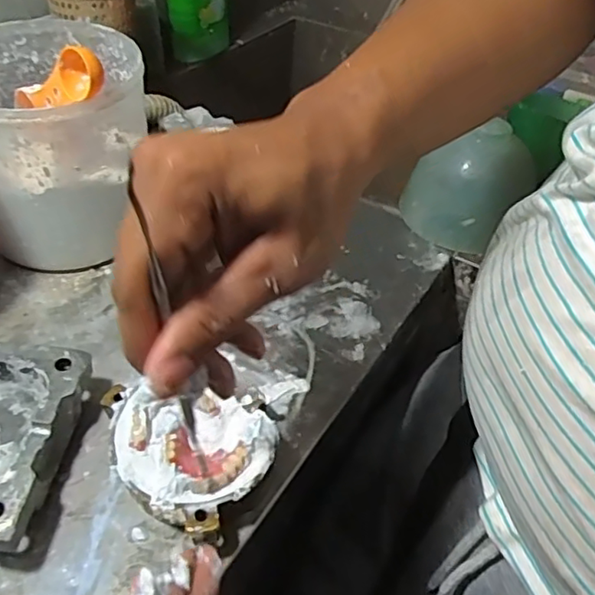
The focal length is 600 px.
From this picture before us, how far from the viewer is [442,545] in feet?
1.327

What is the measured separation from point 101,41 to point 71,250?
182 mm

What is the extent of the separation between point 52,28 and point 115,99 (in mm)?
138

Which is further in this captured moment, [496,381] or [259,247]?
[496,381]

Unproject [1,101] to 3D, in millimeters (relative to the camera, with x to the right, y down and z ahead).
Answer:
(-263, -175, 516)

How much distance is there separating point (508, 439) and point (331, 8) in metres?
0.883

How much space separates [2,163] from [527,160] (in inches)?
16.82

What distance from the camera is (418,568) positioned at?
17.05 inches

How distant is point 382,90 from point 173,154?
0.108m

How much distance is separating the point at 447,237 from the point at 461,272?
3.6 centimetres

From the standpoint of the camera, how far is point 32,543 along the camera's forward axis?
0.348 meters

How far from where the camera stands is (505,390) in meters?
0.288

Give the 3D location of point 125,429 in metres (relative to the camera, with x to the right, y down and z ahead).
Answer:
(-0.106, 0.081, 0.371)

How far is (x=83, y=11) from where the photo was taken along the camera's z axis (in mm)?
589

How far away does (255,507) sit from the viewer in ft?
1.215

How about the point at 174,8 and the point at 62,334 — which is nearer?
the point at 62,334

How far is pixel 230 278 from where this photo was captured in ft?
0.742

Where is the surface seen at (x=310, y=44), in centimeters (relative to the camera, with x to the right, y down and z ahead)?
(2.1, -40.2, 93.0)

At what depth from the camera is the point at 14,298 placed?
18.94 inches

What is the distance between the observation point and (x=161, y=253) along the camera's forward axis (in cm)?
20.9

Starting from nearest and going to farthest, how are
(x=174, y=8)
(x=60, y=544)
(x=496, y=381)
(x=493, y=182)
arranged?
(x=496, y=381) → (x=60, y=544) → (x=493, y=182) → (x=174, y=8)

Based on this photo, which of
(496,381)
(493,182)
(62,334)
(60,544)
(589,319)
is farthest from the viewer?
(493,182)

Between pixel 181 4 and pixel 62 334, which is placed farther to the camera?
pixel 181 4
